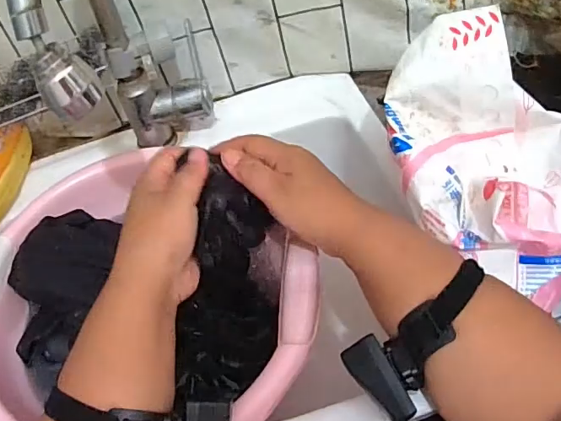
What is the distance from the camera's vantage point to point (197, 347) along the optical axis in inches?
17.85

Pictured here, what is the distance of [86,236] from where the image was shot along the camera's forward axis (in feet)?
1.580

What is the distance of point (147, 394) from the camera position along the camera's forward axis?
32.0 centimetres

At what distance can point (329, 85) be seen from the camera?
2.068 feet

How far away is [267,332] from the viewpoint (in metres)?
0.465

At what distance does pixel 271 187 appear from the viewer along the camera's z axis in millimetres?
395

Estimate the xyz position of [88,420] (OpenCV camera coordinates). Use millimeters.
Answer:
(-122, 135, 298)

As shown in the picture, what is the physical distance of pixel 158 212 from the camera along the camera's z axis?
0.369m

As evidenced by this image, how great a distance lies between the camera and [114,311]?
0.333 metres

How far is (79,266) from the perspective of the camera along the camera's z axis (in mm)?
475

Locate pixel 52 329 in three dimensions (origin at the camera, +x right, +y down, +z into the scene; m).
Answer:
(-0.228, 0.121, 0.478)

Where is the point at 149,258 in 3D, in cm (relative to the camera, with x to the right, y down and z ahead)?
(-9.1, 3.4, 35.2)
